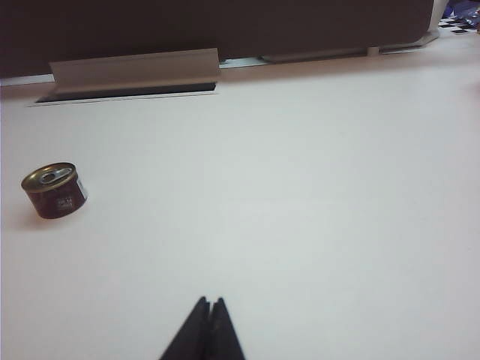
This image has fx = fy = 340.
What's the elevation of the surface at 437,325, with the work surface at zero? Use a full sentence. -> Measured up from the work surface, the surface at 437,325 is at 0.0 cm.
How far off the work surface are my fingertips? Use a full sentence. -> The fingertips are 13.4 cm off the work surface.
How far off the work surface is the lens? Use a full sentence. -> The camera is 21.7 cm above the work surface.
